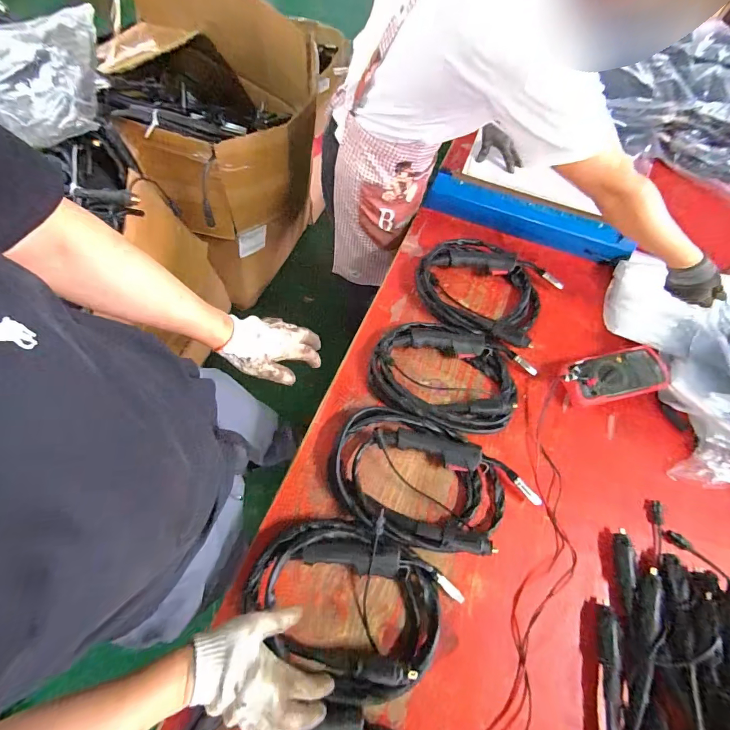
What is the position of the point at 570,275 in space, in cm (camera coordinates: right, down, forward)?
(52.9, -23.1, 95.5)

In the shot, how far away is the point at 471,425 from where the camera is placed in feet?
2.328

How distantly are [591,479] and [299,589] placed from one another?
1.852ft

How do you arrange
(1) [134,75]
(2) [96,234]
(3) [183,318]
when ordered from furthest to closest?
(1) [134,75] → (3) [183,318] → (2) [96,234]

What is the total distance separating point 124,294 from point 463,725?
0.746 meters

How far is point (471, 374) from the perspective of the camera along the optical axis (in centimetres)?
78.5

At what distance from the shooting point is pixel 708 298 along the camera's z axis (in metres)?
0.723

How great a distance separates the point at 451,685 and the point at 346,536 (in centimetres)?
26.3

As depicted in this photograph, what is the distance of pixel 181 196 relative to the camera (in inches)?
41.64

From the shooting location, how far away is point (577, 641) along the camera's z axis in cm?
59.6

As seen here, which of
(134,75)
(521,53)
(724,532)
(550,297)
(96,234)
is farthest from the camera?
(134,75)

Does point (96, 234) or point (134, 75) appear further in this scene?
point (134, 75)

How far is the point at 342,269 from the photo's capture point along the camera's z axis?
1.148 meters

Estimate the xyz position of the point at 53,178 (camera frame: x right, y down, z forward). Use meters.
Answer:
(-0.241, -0.145, 0.288)

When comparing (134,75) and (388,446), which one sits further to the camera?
(134,75)

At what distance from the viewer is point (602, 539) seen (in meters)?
0.649

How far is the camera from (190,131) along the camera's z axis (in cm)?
89.8

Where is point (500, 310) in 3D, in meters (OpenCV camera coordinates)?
(0.309, -0.124, 0.845)

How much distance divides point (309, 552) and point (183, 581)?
176 millimetres

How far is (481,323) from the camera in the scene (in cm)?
80.6

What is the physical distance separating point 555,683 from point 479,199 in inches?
38.44

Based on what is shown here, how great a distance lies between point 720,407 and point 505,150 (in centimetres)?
75.3
